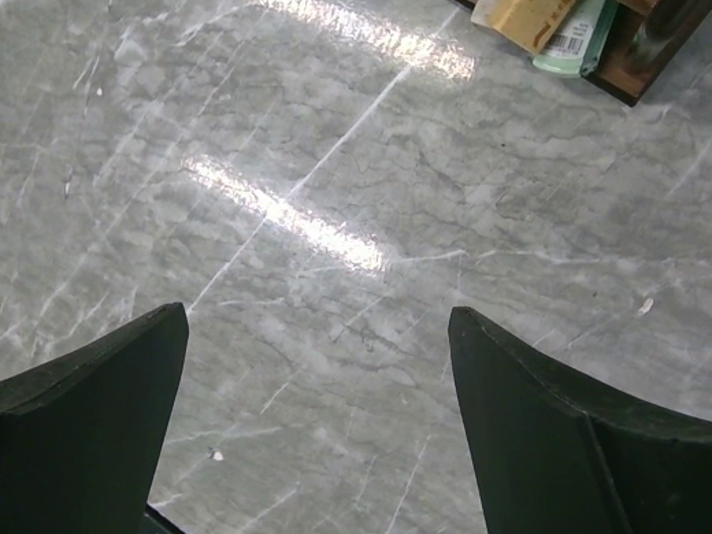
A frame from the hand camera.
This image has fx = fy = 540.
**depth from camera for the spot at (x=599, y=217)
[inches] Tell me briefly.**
Around 9.5 inches.

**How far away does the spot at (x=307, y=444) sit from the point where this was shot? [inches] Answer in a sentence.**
The depth is 12.6 inches.

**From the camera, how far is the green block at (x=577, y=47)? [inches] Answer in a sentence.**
The depth is 8.0 inches.

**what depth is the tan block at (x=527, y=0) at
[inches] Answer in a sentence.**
The camera is 7.5 inches from the tan block at (x=527, y=0).

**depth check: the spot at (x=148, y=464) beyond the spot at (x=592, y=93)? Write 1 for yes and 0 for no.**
0

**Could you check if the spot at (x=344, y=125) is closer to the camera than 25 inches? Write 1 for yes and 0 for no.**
1

